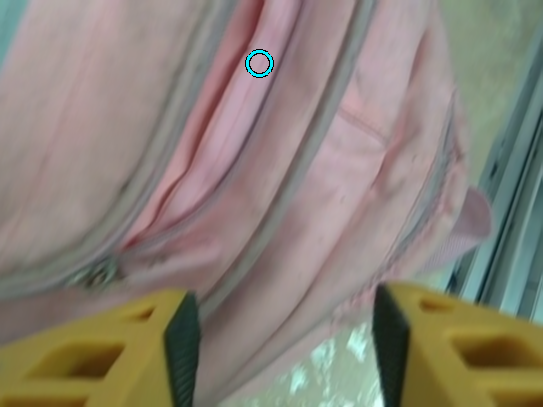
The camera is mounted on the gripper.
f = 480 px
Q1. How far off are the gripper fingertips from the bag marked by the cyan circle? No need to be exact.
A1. 0.09 m

